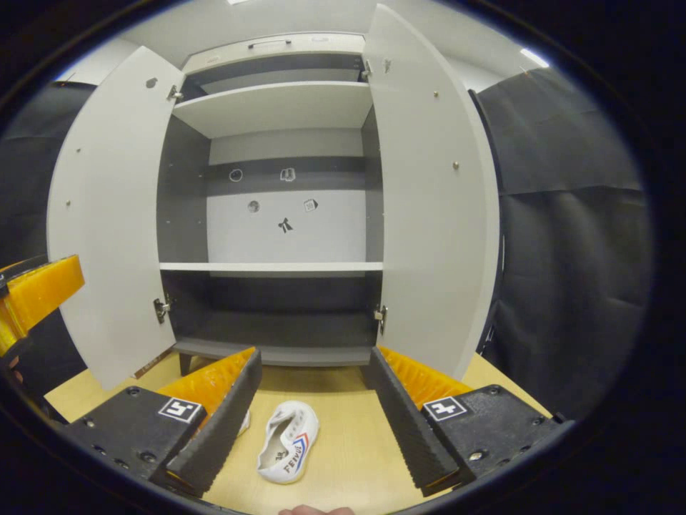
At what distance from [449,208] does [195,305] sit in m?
0.608

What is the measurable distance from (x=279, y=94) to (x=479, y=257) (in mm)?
552

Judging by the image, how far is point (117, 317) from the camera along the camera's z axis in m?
0.224

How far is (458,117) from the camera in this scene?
14.2 cm

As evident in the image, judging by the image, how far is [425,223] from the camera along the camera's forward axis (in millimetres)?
238

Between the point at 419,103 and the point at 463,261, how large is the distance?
20.7 centimetres

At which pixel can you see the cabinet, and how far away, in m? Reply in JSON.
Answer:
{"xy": [279, 107], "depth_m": 0.459}

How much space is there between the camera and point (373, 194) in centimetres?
53.7

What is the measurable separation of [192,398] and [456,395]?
124 millimetres

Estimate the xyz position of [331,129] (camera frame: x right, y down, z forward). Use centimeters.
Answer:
(-2.1, -45.4, 61.2)

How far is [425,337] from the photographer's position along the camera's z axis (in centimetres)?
22.6

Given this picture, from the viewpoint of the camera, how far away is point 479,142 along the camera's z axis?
13.3 centimetres

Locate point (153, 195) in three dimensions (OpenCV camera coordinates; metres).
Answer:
(-0.387, -0.154, 0.341)

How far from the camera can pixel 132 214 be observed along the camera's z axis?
10.93 inches

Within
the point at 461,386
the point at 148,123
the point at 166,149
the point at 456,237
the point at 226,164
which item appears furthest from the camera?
the point at 226,164

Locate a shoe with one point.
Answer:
(286, 442)

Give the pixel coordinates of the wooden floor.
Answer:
(344, 458)

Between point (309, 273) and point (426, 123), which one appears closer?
point (426, 123)

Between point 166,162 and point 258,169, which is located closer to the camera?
point 166,162

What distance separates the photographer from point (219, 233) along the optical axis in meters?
0.628
